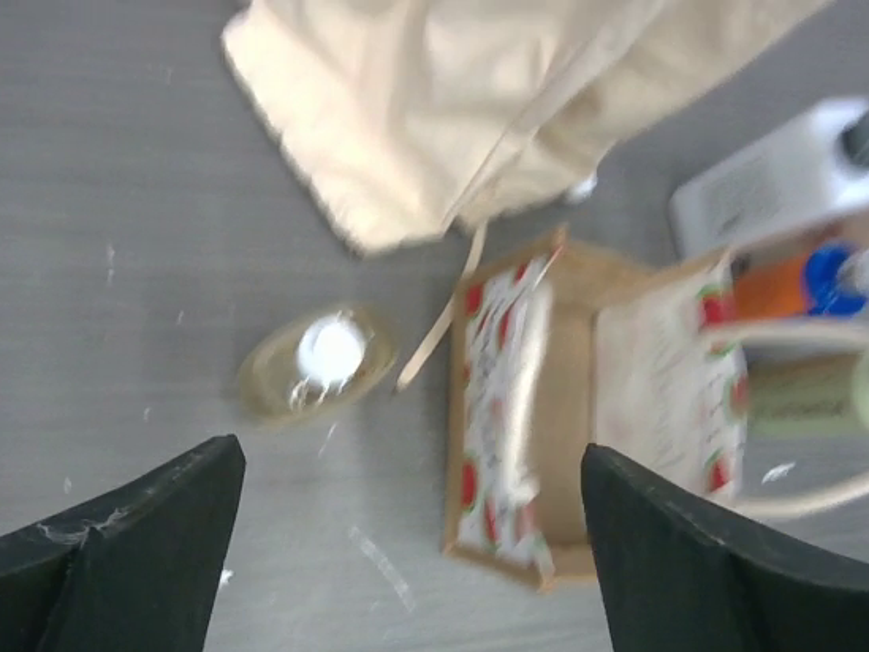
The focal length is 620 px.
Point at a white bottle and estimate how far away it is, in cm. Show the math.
Position in the image: (819, 170)
Edge pixels: (764, 138), (797, 232)
Span in the image = √((797 - 764)² + (232 - 138)²) = 100 px
True span ≈ 7.6 cm
Distance from the camera = focal length · true span / span in the image = 620 · 7.6 / 100 = 47.1 cm
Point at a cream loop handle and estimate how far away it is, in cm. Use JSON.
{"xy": [833, 333], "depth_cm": 45.2}
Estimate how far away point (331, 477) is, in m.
0.47
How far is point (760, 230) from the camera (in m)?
0.49
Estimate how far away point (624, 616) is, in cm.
11.9
